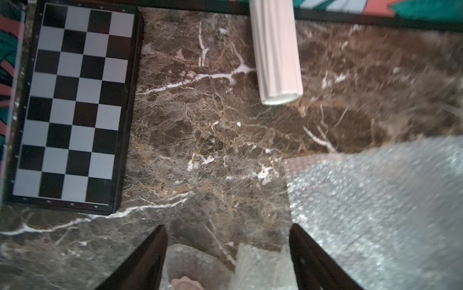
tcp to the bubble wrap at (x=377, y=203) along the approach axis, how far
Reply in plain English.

Still 12 cm.

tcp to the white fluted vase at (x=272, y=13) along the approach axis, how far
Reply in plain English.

Still 21 cm.

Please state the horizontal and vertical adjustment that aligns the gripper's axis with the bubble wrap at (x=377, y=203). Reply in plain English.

The alignment correction needed for the bubble wrap at (x=377, y=203) in the tool frame is 24 cm right and 11 cm down.

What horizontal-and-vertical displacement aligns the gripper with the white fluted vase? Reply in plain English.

The offset is 6 cm right and 13 cm up.

